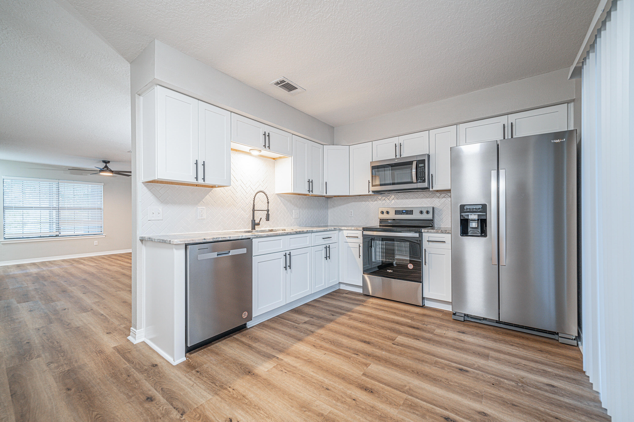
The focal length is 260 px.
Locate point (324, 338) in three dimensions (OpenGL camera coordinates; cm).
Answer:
(6, -116, -238)

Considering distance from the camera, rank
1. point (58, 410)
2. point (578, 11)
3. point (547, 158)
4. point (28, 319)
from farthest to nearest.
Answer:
point (28, 319) → point (547, 158) → point (578, 11) → point (58, 410)

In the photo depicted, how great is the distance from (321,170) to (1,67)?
3656mm

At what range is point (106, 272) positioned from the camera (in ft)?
17.7

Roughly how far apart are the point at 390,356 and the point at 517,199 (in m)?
1.87

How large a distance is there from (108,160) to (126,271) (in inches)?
128

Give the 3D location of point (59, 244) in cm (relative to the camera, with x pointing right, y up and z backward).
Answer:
(-700, -91, -709)

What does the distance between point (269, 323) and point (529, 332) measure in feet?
8.27

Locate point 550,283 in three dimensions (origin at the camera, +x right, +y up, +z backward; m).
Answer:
(2.08, -0.64, -2.32)

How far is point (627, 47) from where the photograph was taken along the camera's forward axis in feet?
4.00

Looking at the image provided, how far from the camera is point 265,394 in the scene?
1635 mm

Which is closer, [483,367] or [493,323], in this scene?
[483,367]

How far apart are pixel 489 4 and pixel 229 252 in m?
2.73

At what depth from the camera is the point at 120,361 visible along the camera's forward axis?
6.66 ft

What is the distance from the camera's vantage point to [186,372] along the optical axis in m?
1.87

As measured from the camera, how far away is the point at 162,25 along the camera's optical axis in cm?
197

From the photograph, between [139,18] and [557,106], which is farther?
[557,106]

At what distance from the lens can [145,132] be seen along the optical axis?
2320 mm

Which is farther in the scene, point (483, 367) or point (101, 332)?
point (101, 332)

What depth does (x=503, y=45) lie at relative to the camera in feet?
7.39

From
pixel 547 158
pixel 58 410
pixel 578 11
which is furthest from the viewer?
pixel 547 158

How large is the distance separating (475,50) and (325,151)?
231cm

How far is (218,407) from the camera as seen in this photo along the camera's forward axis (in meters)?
1.52
